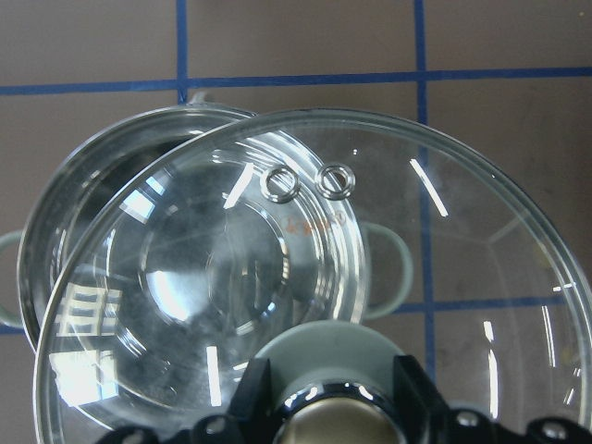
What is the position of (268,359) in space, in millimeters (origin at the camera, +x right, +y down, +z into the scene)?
(-11, 48, 147)

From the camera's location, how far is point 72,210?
312 millimetres

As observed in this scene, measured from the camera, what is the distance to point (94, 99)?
41.8 centimetres

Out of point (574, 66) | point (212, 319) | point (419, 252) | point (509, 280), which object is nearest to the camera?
point (212, 319)

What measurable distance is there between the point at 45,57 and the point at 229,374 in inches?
14.31

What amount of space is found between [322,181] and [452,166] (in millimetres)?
73

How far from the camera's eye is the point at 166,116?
0.32m

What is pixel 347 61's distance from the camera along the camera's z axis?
42.6 centimetres

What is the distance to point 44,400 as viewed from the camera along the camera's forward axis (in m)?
0.18

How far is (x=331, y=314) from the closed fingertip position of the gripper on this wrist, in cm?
14.1

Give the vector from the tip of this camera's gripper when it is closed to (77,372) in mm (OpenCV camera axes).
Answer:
(-115, 11, 39)

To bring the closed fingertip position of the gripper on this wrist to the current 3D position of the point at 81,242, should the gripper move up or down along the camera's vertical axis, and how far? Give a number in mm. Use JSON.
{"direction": "up", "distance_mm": 50}

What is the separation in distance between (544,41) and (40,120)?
0.51 m

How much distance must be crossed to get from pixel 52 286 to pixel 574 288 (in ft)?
1.08

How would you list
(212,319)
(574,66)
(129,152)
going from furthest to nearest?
(574,66) > (129,152) > (212,319)

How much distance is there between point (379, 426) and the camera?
0.12m

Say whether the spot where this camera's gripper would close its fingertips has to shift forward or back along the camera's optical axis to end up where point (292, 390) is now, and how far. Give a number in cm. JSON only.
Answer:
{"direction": "back", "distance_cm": 2.3}

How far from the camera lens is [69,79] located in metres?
0.42

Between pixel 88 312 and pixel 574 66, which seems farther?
pixel 574 66

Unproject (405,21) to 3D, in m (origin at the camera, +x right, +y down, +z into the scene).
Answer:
(0.104, -0.199, 0.429)

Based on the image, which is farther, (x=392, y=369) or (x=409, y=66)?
(x=409, y=66)

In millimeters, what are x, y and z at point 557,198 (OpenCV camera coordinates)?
(258, -21, 430)

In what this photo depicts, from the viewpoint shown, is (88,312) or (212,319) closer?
(88,312)

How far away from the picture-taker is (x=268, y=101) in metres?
0.42

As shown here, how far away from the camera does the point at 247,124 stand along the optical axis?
0.20m

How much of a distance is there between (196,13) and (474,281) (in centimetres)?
38.3

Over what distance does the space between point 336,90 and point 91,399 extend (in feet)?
1.11
